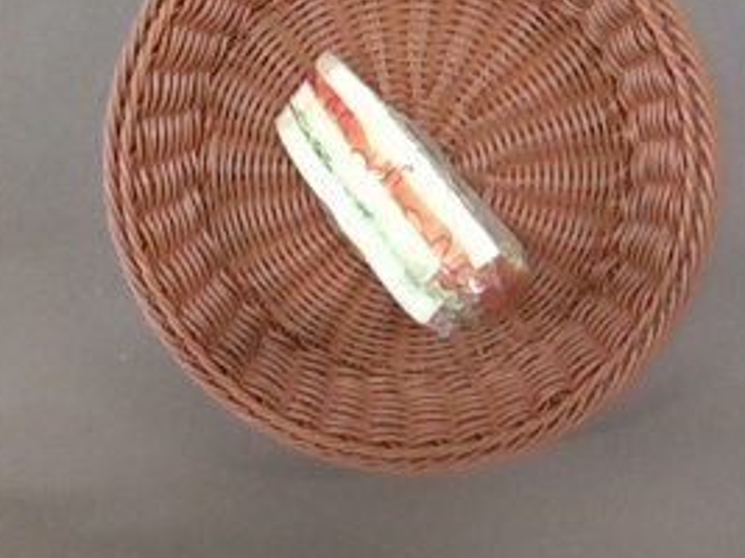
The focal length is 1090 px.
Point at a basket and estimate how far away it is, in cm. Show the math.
Position in the image: (207, 274)
Opposite edges: (104, 159), (718, 159)
Span in pixels = 718 - 104 = 614 px
True span ~ 29.0 cm
Distance from the camera = focal length * true span / span in pixels = 1090 * 29.0 / 614 = 51.5 cm
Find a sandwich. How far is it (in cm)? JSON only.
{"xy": [394, 196], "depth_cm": 47.4}
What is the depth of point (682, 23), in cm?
48.6
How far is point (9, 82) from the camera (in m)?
0.558
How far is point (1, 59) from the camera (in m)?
0.554
